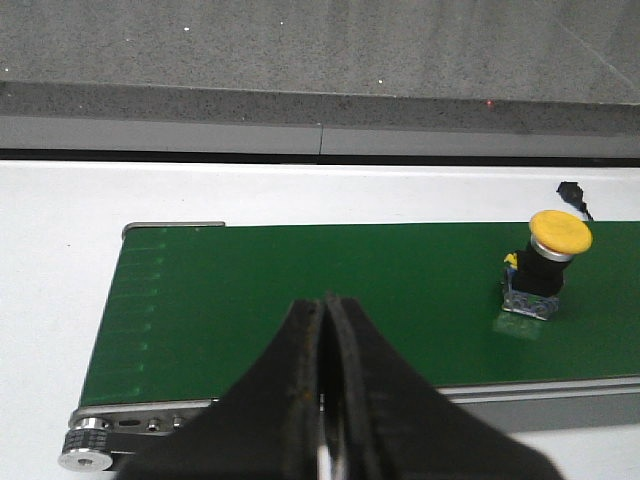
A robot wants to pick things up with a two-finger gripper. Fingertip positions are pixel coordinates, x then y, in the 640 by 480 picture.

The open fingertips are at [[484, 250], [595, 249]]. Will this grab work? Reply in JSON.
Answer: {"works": true}

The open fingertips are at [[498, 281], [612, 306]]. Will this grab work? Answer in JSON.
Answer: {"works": false, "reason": "slips"}

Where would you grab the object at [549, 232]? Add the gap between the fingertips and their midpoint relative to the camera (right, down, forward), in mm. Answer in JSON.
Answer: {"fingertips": [[502, 252], [592, 272]], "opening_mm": 61, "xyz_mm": [158, 29, 347]}

